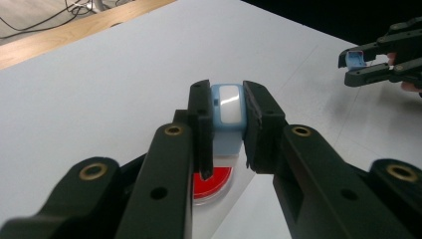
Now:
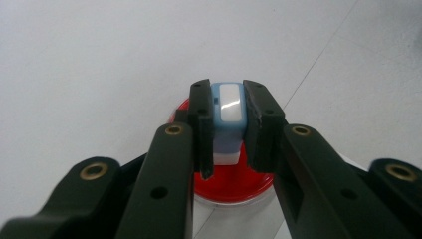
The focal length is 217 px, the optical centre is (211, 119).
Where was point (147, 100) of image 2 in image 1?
[143, 133]
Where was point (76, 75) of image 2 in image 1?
[93, 113]
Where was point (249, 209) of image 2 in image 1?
[205, 207]
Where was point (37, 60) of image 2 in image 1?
[66, 101]
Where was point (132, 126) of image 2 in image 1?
[131, 150]
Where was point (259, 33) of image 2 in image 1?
hidden
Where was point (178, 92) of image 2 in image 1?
hidden
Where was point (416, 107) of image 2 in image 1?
hidden
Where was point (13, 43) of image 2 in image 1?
[50, 88]
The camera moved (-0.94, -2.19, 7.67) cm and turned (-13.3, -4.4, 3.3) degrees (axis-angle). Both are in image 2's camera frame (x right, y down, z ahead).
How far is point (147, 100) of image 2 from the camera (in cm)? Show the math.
In image 1: (143, 133)
Lens distortion: small
Corrected for the turn = (143, 133) rotated by (13.3, 4.4, -3.3) degrees = (160, 86)
Shift in y = 86 - 100 = -14 px
Pixels from centre = 86 - 119 = -33 px
Depth = (focal length * move down - pixels from centre * move ahead) / shift = (217 * (-2.19) - (-33) * 7.67) / (-14) = (-475.23 - (-253.11)) / (-14) = -222.12 / (-14) = 15.9 cm
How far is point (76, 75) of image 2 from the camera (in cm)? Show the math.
In image 1: (93, 113)
Lens distortion: small
Corrected for the turn = (93, 113) rotated by (13.3, 4.4, -3.3) degrees = (109, 69)
Shift in x = 109 - 76 = 33 px
Pixels from centre = 109 - 211 = -102 px
Depth = (focal length * move right - pixels from centre * move ahead) / shift = (217 * (-0.94) - (-102) * 7.67) / 33 = (-203.98 - (-782.34)) / 33 = 578.36 / 33 = 17.5 cm
